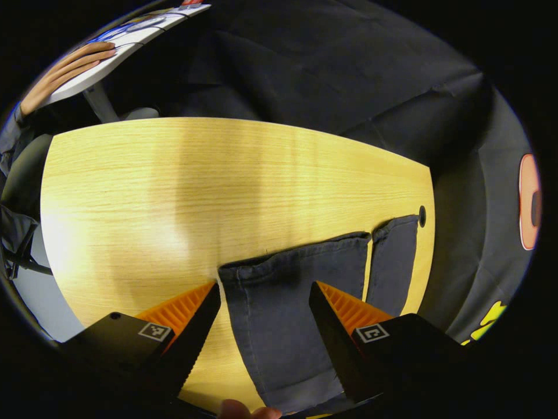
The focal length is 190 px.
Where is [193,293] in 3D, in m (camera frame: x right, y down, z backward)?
(-0.061, 0.069, -0.112)

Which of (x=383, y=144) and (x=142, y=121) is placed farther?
(x=383, y=144)

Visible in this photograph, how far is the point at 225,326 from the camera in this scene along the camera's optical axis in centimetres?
14.4

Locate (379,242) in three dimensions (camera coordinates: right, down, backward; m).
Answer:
(0.145, 0.053, -0.234)

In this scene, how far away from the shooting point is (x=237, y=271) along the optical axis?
0.144 m

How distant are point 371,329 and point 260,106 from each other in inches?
31.61

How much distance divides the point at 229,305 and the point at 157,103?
3.473 feet

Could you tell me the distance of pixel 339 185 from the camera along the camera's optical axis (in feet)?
0.659

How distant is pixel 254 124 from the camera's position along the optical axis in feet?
0.515

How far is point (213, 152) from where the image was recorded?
139 millimetres

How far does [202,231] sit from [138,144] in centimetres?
9.9

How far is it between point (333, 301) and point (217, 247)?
0.100 meters

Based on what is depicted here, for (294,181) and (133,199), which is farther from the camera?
(294,181)

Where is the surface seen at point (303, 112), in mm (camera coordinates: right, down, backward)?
(90, -393, -580)

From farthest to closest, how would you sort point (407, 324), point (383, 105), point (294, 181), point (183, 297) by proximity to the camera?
point (383, 105) → point (294, 181) → point (183, 297) → point (407, 324)

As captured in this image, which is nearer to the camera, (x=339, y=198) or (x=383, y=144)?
(x=339, y=198)

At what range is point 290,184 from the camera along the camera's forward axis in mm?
173

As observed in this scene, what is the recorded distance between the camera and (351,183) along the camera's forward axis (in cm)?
20.9

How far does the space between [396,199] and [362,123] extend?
45.1cm

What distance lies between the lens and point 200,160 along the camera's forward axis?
0.135 m

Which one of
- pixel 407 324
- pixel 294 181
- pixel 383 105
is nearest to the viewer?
pixel 407 324

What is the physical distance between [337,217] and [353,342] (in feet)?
0.498

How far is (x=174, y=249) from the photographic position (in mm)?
125
